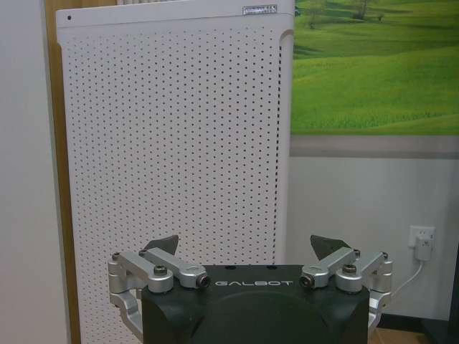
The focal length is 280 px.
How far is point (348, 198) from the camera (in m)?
1.10
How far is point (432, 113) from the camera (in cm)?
100.2
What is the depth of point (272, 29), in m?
0.58
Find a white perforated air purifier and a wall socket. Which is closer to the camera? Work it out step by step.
White perforated air purifier: pixel (177, 86), depth ≈ 62.6 cm
Wall socket: pixel (424, 232), depth ≈ 105.5 cm
Compare the depths: 62.6 < 105.5
Answer: white perforated air purifier
